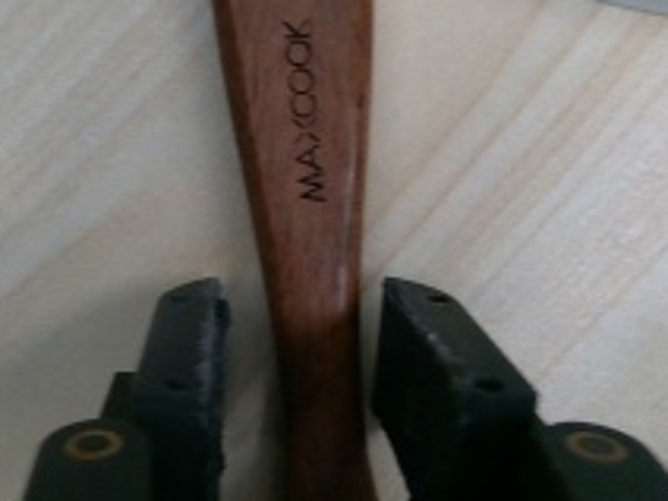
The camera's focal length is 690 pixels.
Tell me the distance from the camera to the wooden spoon at column 316, row 212. I need it in centimetres.

8.9

From this vantage point, how far off is the spot at column 111, row 51, in centimetres?

10.7

Checking: how far is the spot at column 351, row 445 from the wooden spoon at column 316, row 212, in centimetres?

3.1

Is the gap between the camera and the spot at column 445, row 458 smaller than 5 cm?

No

How far away does the spot at column 587, row 74 sit from the point where this was shot, in centimetres?

11.7

Which is closer to the camera if you compare the spot at column 650, row 99 and the spot at column 285, row 307?

spot at column 285, row 307

